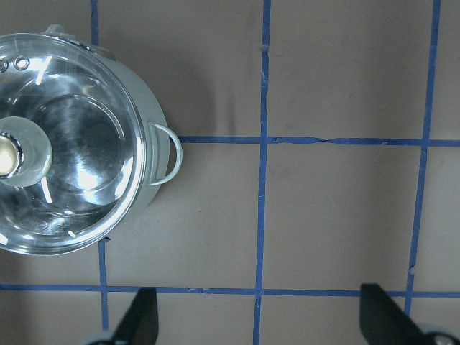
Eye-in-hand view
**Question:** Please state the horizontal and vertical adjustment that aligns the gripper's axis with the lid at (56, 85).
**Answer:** left by 232 mm; up by 143 mm

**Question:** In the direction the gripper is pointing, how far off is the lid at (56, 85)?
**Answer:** 270 mm

